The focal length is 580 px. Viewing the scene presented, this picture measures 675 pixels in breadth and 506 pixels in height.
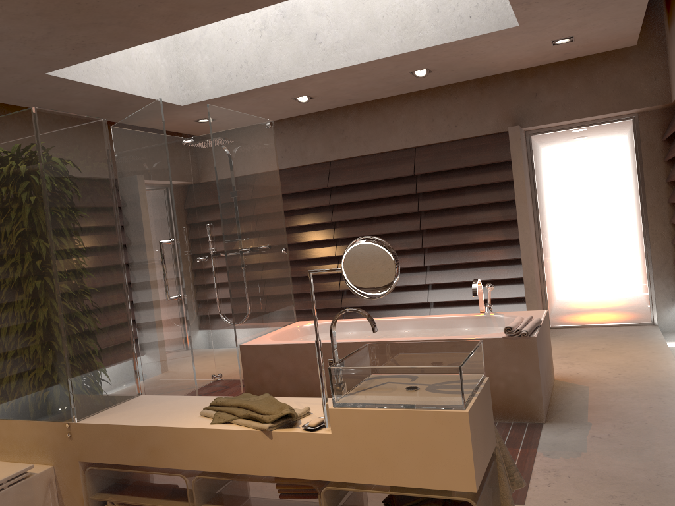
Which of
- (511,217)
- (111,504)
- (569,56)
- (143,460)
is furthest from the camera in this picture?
(511,217)

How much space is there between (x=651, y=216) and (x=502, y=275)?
1.45 meters

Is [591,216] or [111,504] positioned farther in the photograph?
[591,216]

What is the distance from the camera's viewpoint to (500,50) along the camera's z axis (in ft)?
15.2

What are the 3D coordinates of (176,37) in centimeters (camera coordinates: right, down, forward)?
(-144, -193, 523)

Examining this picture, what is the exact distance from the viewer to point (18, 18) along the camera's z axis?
302cm

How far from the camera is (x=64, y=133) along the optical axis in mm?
2290

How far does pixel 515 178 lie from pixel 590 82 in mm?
1088

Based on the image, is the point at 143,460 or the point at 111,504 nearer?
the point at 143,460

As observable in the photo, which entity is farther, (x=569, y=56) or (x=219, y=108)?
(x=569, y=56)

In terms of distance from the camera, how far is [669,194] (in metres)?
5.38

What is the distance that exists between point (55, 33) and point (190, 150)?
1.99m

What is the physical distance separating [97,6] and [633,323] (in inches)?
205

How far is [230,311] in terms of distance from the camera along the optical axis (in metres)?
5.20

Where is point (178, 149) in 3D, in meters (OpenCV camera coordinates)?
(-1.39, -0.90, 5.11)

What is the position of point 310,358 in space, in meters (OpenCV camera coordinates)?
(-0.18, 0.70, 3.90)

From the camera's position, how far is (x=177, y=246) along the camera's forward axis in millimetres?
3803

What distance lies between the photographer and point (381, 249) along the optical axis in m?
1.64

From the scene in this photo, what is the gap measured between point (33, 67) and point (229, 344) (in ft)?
8.79

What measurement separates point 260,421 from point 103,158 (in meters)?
1.31

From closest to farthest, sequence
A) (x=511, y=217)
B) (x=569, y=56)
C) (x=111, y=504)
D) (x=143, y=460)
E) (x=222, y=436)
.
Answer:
(x=222, y=436) < (x=143, y=460) < (x=111, y=504) < (x=569, y=56) < (x=511, y=217)

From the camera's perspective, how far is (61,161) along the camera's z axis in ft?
7.43

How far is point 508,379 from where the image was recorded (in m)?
3.39
